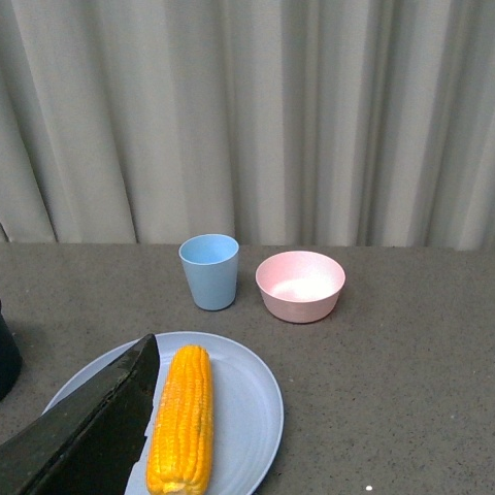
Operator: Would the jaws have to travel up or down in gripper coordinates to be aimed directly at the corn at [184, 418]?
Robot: down
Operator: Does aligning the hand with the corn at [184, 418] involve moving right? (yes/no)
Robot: no
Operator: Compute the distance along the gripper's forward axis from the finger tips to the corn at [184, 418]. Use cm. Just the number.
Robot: 15.8
